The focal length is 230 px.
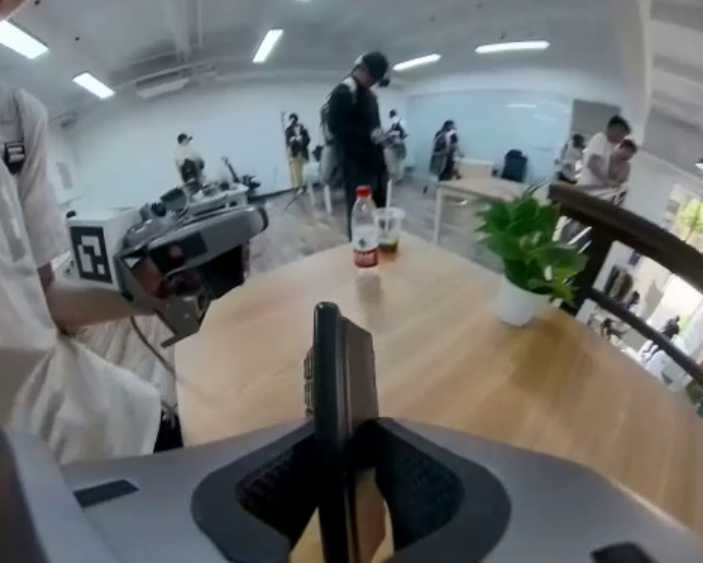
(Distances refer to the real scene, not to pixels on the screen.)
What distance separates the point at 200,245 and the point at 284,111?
452.6 cm

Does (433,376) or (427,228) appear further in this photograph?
(427,228)

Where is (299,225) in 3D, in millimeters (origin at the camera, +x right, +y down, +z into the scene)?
(-652, -710, 2818)

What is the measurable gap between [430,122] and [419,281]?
18.423ft

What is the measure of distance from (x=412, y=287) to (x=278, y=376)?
36.6 cm

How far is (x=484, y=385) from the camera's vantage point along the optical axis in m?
0.32

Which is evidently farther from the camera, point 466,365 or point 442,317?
point 442,317

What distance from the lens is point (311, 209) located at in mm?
3310

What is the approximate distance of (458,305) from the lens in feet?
1.59

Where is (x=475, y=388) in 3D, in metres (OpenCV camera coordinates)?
(0.202, 0.169, 0.314)

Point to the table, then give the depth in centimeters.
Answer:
(467, 364), 35.4 centimeters

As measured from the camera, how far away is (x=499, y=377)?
0.32m

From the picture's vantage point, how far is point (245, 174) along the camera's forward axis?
3534 mm

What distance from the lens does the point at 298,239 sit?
8.134 ft

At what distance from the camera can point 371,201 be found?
1.613ft

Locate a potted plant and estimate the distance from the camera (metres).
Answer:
[528, 264], 0.342 metres

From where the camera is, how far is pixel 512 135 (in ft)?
11.64

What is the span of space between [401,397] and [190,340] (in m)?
0.45

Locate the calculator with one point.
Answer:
(344, 364)

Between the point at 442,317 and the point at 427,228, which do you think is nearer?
the point at 442,317
